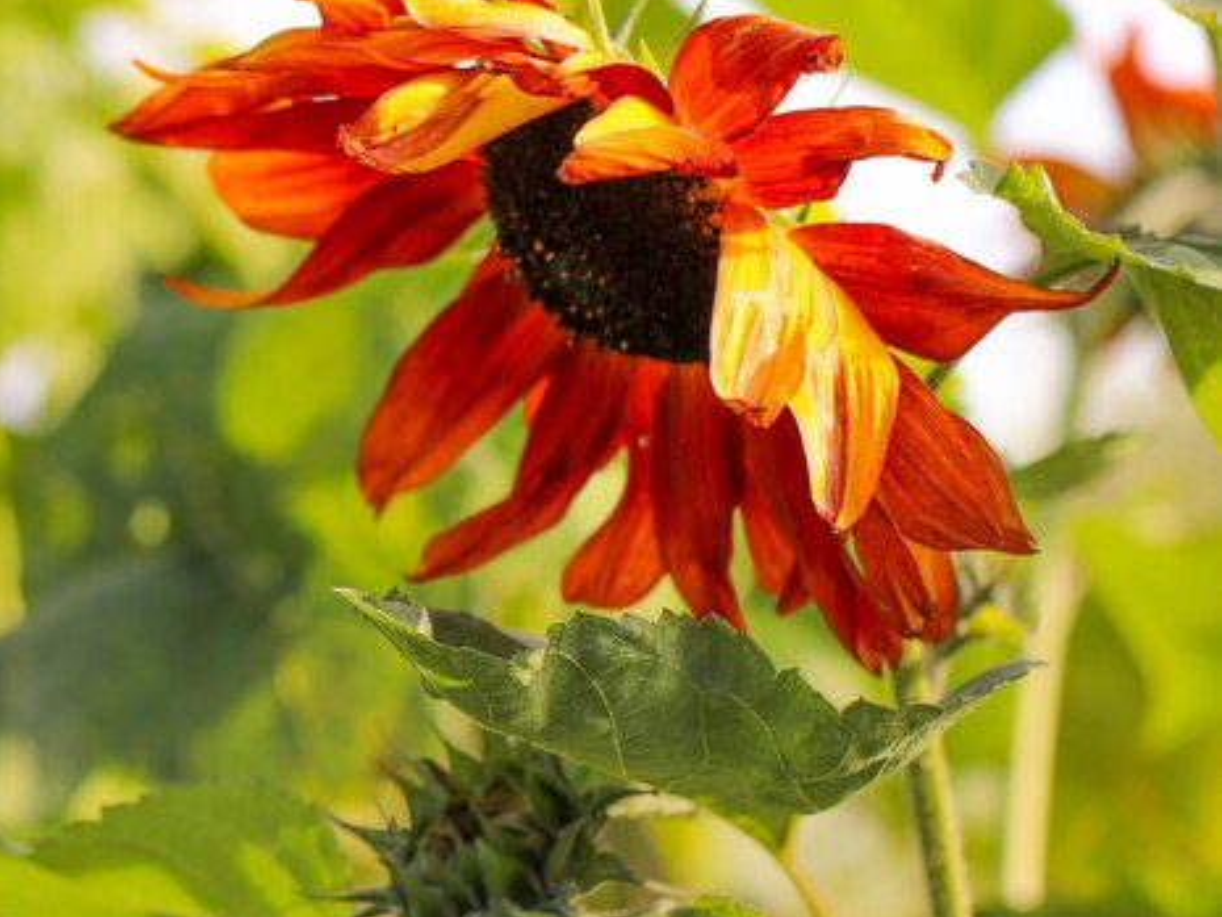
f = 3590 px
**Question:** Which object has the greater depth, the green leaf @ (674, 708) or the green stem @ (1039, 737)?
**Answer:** the green stem

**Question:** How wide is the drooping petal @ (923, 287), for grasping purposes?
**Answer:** 16 millimetres

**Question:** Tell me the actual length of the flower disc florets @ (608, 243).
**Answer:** 45 millimetres

